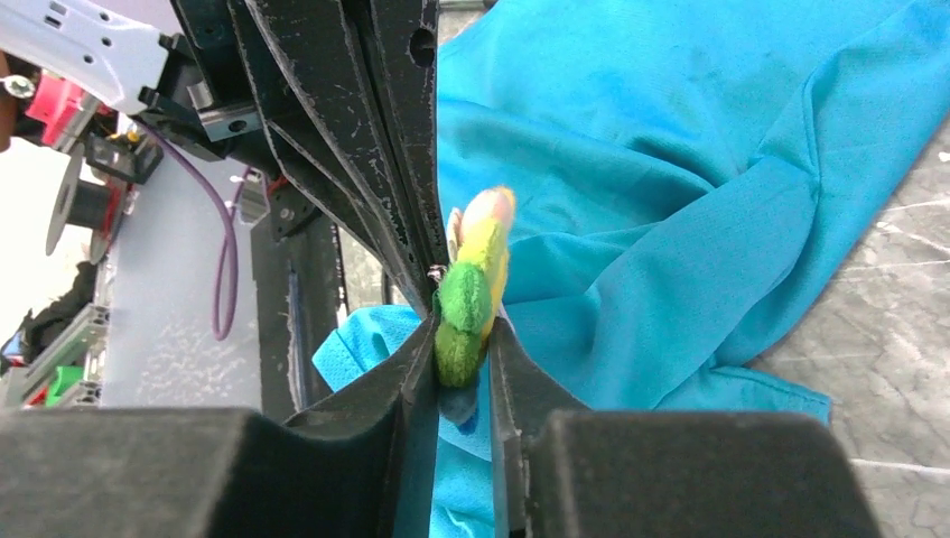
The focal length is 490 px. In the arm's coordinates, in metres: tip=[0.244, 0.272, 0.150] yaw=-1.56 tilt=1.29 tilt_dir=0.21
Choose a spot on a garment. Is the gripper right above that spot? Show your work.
Garment: pixel (700, 131)
Going straight down, the gripper lands at: (582, 364)
Offset right in the picture ≈ 0.061 m
Offset up in the picture ≈ 0.111 m
Picture right, in the arm's axes = (cos(yaw), sin(yaw)) = (cos(-1.56), sin(-1.56)) = (0.011, -1.000)
Picture up, in the arm's axes = (-sin(yaw), cos(yaw)) = (1.000, 0.011)
Move = offset right * picture right + offset up * picture up = 0.061 * (0.011, -1.000) + 0.111 * (1.000, 0.011) = (0.112, -0.060) m
Target = tip + move = (0.244, 0.272) + (0.112, -0.060) = (0.356, 0.212) m
Distance to move = sqrt(0.112^2 + (-0.060)^2) = 0.127 m
Lined up (within 0.02 m)? 0.127 >= 0.02, so no
